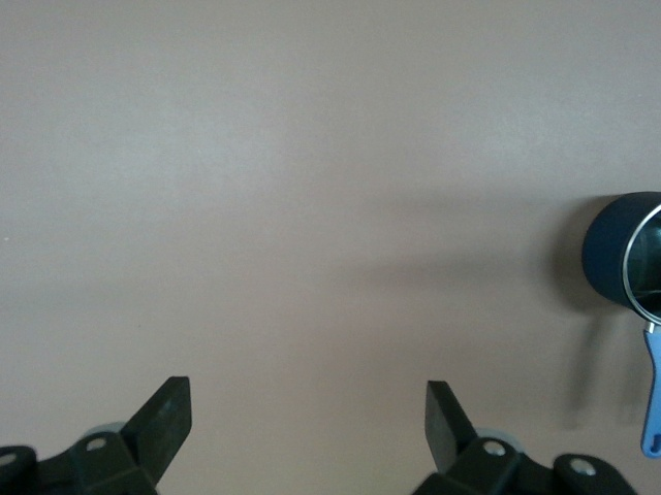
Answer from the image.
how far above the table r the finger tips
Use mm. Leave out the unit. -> 389
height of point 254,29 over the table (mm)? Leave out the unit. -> 0
